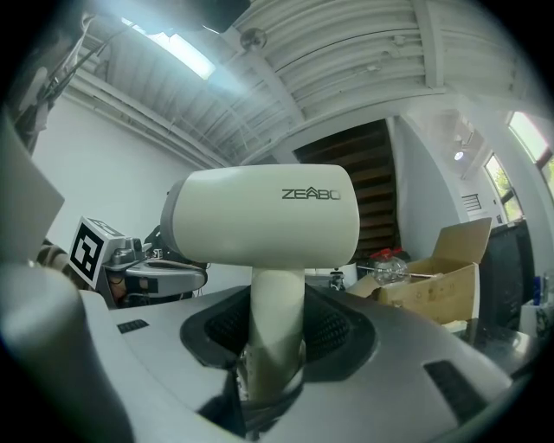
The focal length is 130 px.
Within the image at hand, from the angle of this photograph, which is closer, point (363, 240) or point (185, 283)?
point (185, 283)

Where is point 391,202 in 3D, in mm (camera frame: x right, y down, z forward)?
(1798, -288, 1670)

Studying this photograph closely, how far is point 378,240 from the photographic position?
85.12 inches

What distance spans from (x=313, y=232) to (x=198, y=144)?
212.3 centimetres

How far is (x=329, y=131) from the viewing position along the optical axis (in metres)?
1.32

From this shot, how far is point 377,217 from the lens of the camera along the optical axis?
6.297ft

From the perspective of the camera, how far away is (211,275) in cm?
189.4

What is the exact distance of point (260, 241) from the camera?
0.246 ft

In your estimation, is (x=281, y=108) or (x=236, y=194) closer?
(x=236, y=194)

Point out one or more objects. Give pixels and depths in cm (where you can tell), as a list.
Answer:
- cream hair dryer (260,216): 7.2 cm
- open cardboard box (441,269)

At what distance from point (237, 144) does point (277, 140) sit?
72.5cm

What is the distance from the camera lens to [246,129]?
1566 millimetres

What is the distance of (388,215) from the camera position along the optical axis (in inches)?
71.44

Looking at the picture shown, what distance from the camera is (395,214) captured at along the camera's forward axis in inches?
65.57

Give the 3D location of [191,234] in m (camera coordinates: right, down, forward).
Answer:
(-0.056, 0.009, 0.077)

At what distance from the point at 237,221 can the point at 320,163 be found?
208.8 centimetres

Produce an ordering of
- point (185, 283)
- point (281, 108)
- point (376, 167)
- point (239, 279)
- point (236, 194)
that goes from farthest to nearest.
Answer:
point (239, 279) > point (376, 167) > point (281, 108) > point (185, 283) > point (236, 194)
